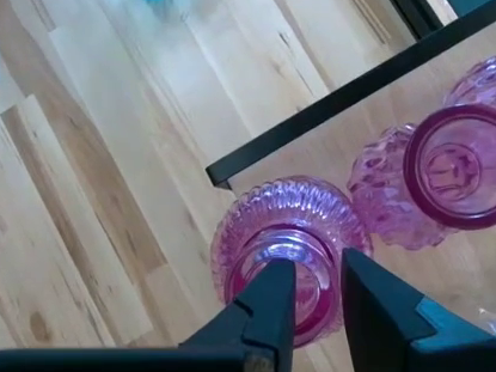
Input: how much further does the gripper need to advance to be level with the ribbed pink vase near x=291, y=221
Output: 0.2 inches.
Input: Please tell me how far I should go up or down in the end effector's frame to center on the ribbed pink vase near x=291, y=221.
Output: Up 0.4 inches.
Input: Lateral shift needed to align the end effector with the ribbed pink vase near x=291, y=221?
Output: Left 0.3 inches.
